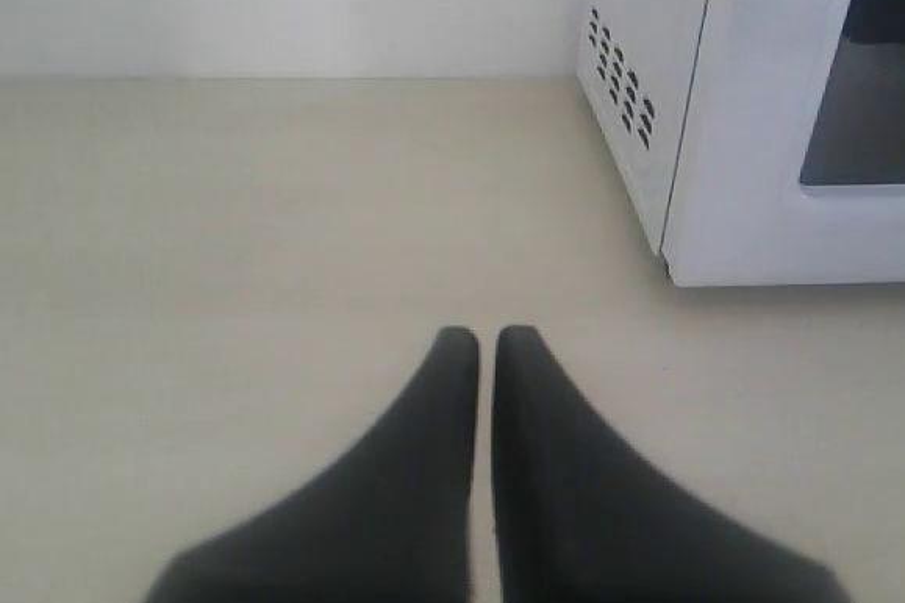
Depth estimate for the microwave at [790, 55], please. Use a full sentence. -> Relative to the camera, the microwave at [790, 55] sits at a depth of 323 mm.
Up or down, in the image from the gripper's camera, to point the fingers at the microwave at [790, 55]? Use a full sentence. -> From the wrist cam's viewpoint, getting the tool on the microwave at [790, 55] means going up.
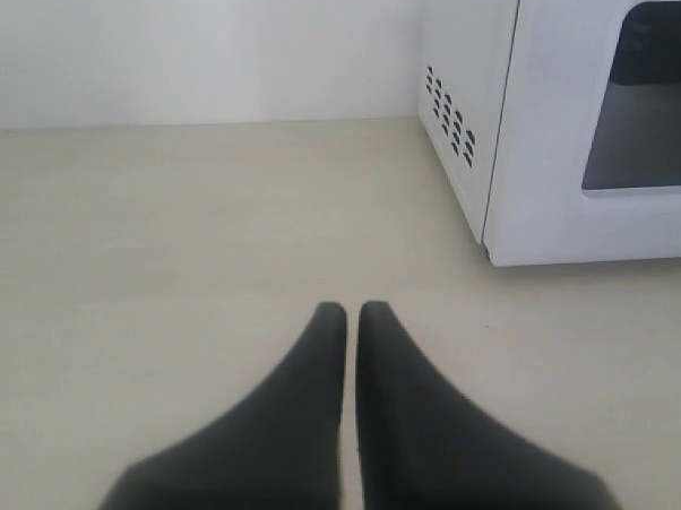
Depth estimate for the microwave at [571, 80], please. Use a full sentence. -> Relative to the camera, the microwave at [571, 80] sits at a depth of 316 mm.
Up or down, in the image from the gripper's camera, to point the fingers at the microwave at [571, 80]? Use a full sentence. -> From the wrist cam's viewpoint, getting the tool on the microwave at [571, 80] means going up.
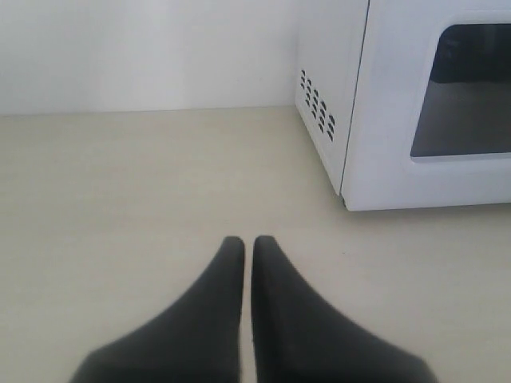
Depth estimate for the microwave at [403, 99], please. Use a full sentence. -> Relative to the camera, the microwave at [403, 99] sits at a depth of 326 mm.
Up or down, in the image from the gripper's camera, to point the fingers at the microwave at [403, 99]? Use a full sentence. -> From the wrist cam's viewpoint, getting the tool on the microwave at [403, 99] means going up.
